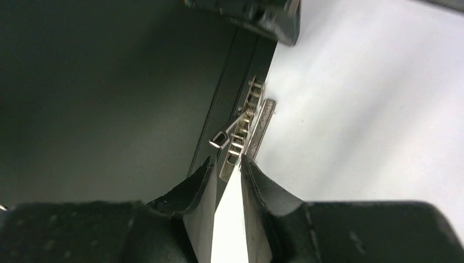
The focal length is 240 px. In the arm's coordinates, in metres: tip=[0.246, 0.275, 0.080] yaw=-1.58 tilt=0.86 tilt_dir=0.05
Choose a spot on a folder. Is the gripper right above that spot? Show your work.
Folder: at (109, 82)
Going straight down, the gripper lands at: (235, 148)
Offset right in the image ≈ -0.119 m
Offset up in the image ≈ 0.063 m
Image right, in the arm's axes = (cos(yaw), sin(yaw)) = (cos(-1.58), sin(-1.58)) = (-0.009, -1.000)
Image up, in the arm's axes = (-sin(yaw), cos(yaw)) = (1.000, -0.009)
Move = offset right × image right + offset up × image up = -0.119 × (-0.009, -1.000) + 0.063 × (1.000, -0.009) = (0.064, 0.118) m
Goal = tip + move = (0.246, 0.275) + (0.064, 0.118) = (0.310, 0.393) m
Length of the move = √(0.064² + 0.118²) = 0.134 m
Lined up (within 0.02 m)? 0.134 ≥ 0.02, so no
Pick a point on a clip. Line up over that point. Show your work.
Clip: at (243, 129)
Going straight down, the gripper lands at: (235, 148)
Offset right in the image ≈ 0.008 m
Offset up in the image ≈ 0.018 m
Image right, in the arm's axes = (cos(yaw), sin(yaw)) = (cos(-1.58), sin(-1.58)) = (-0.009, -1.000)
Image up, in the arm's axes = (-sin(yaw), cos(yaw)) = (1.000, -0.009)
Move = offset right × image right + offset up × image up = 0.008 × (-0.009, -1.000) + 0.018 × (1.000, -0.009) = (0.018, -0.008) m
Goal = tip + move = (0.246, 0.275) + (0.018, -0.008) = (0.264, 0.267) m
Length of the move = √(0.018² + (-0.008)²) = 0.01970 m
Lined up already (within 0.02 m)? 0.01970 < 0.02, so yes
